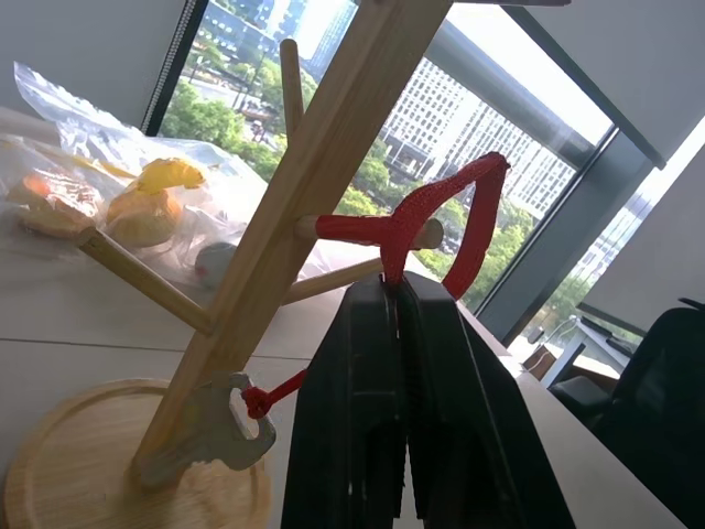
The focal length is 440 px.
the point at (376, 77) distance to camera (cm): 15.2
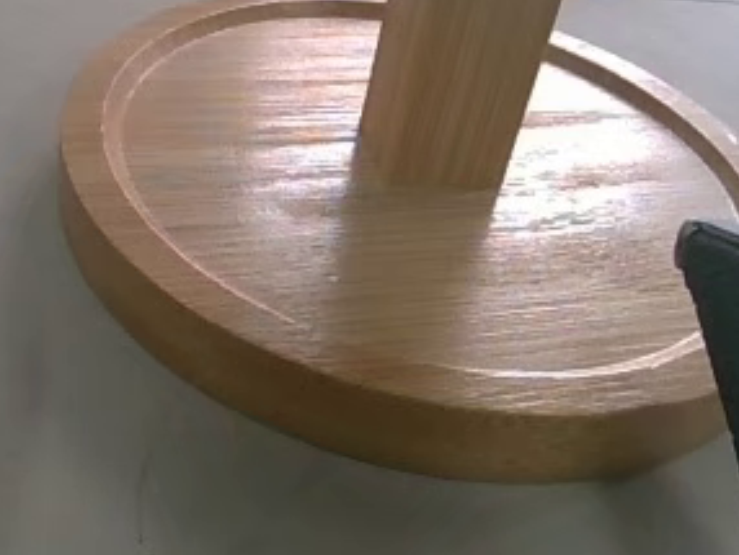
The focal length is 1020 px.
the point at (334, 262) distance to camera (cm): 14.2
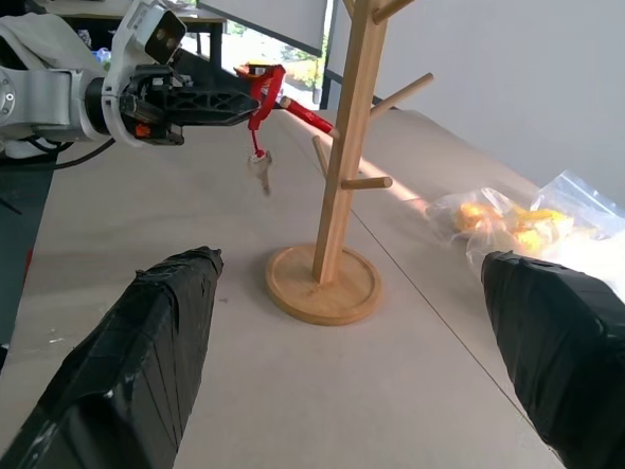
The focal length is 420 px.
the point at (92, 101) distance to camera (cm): 32.5
